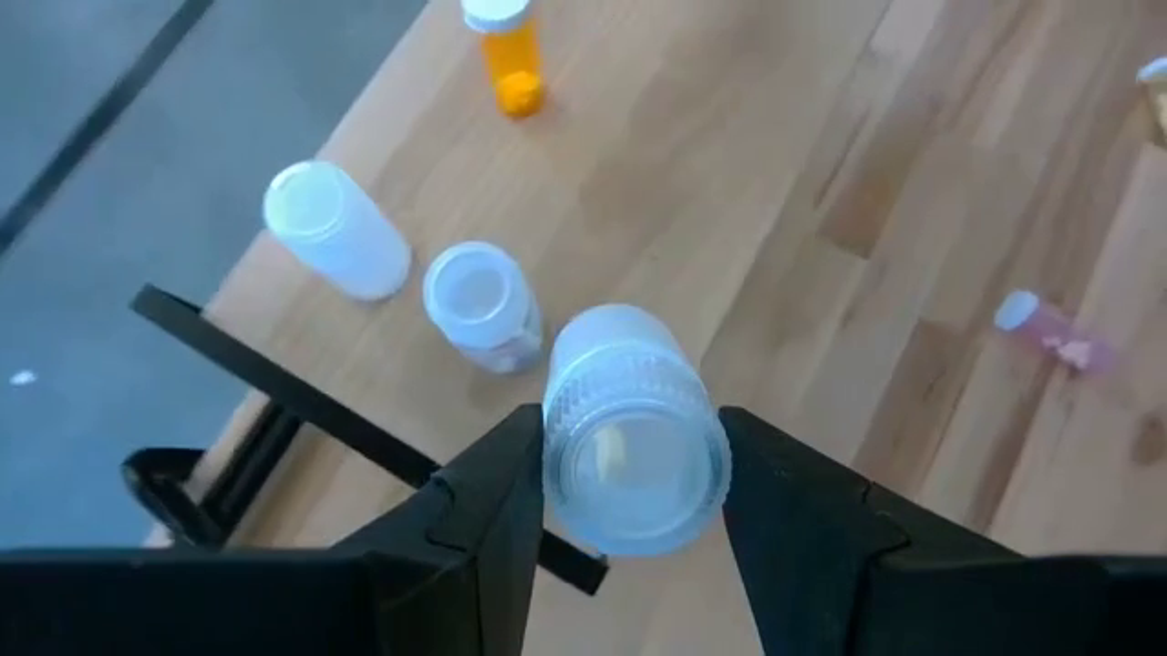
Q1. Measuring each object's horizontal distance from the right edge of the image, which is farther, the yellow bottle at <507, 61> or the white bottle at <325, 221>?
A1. the white bottle

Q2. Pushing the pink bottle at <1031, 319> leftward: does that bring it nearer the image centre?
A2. yes

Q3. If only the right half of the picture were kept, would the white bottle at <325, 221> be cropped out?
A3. yes

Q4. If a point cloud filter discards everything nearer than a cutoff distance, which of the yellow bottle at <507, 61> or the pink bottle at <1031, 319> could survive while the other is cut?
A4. the pink bottle

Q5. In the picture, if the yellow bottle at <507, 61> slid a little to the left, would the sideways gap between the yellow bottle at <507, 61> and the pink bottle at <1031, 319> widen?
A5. yes

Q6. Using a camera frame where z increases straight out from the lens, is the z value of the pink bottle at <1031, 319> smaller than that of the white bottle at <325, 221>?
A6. no

